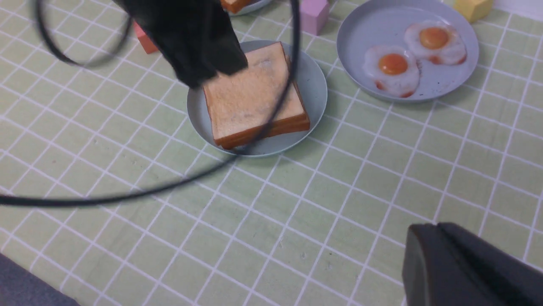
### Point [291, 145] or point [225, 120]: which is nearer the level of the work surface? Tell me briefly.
Of point [291, 145] and point [225, 120], point [291, 145] is lower.

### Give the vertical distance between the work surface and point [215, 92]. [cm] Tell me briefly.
Point [215, 92] is 4.3 centimetres above the work surface.

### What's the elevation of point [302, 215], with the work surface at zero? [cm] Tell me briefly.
Measured up from the work surface, point [302, 215] is at 0.0 centimetres.

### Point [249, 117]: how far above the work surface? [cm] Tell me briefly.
Point [249, 117] is 4.4 centimetres above the work surface.

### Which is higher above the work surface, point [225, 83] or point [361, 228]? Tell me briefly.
The one that's higher is point [225, 83].

